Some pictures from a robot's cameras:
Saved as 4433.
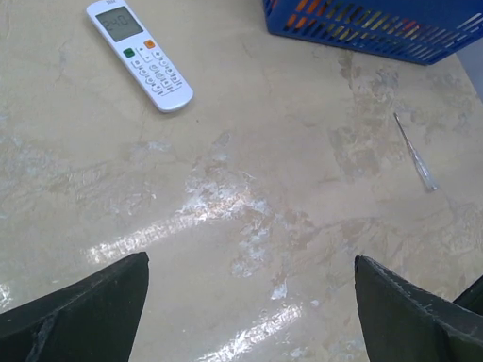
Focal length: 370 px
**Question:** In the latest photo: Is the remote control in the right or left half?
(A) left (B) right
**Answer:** (A)

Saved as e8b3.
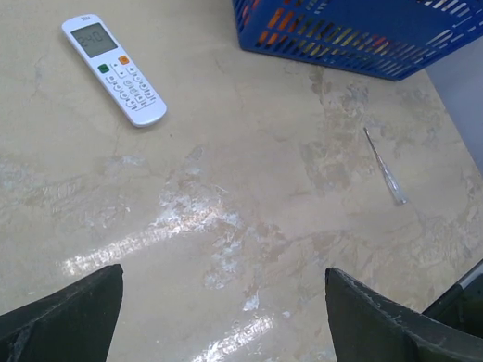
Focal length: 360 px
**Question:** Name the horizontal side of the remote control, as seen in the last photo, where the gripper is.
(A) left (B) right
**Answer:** (B)

